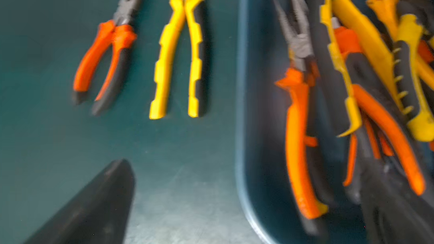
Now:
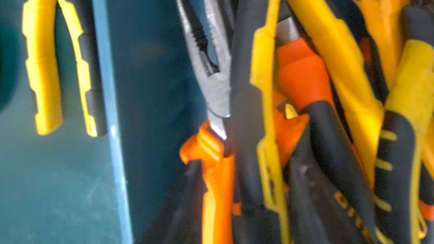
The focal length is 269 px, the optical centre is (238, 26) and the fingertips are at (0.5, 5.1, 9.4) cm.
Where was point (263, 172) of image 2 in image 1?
[332, 55]
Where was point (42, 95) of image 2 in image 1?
[161, 85]
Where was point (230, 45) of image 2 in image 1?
[307, 18]
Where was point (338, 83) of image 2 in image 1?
[365, 46]
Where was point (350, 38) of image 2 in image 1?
[370, 23]
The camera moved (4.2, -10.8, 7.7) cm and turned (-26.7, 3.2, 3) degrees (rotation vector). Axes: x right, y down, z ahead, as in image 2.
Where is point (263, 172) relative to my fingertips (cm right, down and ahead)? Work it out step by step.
In image 1: (332, 55)
Lens distortion: small
With the camera's turn undone = (332, 55) rotated by (26.7, -3.2, -3) degrees = (319, -79)
Shift in y = -79 - 172 = -251 px
Pixels from centre = -79 - 26 = -105 px
Depth = (focal length · move down - pixels from centre · move ahead) / shift = (269 · (-10.8) - (-105) · 7.7) / (-251) = (-2905.2 - (-808.5)) / (-251) = -2096.7 / (-251) = 8.4 cm
Right of the camera ≈ 0.8 cm
Down from the camera ≈ 4.2 cm
Offset = (right, down, depth) - fingertips = (0.8, 4.2, 8.4) - (0.5, 5.1, 9.4) = (0.3, -0.9, -1.0) cm
Would the fingertips close on that exact spot? maybe
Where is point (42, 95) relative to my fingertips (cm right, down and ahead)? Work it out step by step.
In image 1: (161, 85)
Lens distortion: small
With the camera's turn undone = (161, 85) rotated by (26.7, -3.2, -3) degrees = (144, -38)
Shift in y = -38 - 95 = -133 px
Pixels from centre = -38 - 26 = -64 px
Depth = (focal length · move down - pixels from centre · move ahead) / shift = (269 · (-10.8) - (-64) · 7.7) / (-133) = (-2905.2 - (-492.8)) / (-133) = -2412.4 / (-133) = 18.1 cm
Right of the camera ≈ -13.3 cm
Down from the camera ≈ 4.3 cm
Offset = (right, down, depth) - fingertips = (-13.3, 4.3, 18.1) - (0.5, 5.1, 9.4) = (-13.8, -0.8, 8.7) cm
Would the fingertips close on that exact spot? no
